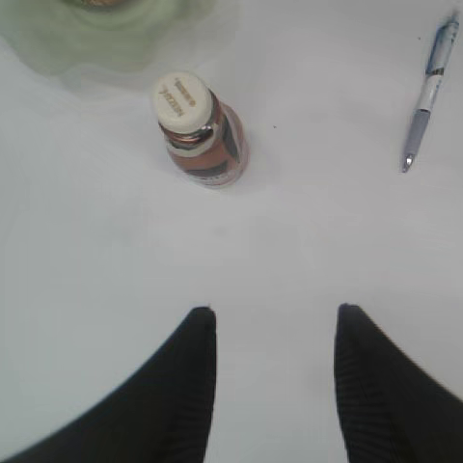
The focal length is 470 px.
Sliding the bottle at (201, 127) straight sideways in the image until it meets the pen at (447, 33), which direction would it travel: right or left?
A) left
B) right
-> B
A point further along the ray from the bottle at (201, 127) past the pen at (447, 33) lies on which side of the pen at (447, 33), left or right?
A) left
B) right
-> B
First claim: the pen at (447, 33) is not nearer the camera than the bottle at (201, 127). Second claim: the bottle at (201, 127) is not nearer the camera than the pen at (447, 33). Which is mistaken, the first claim or the second claim?
A) the first claim
B) the second claim
-> B
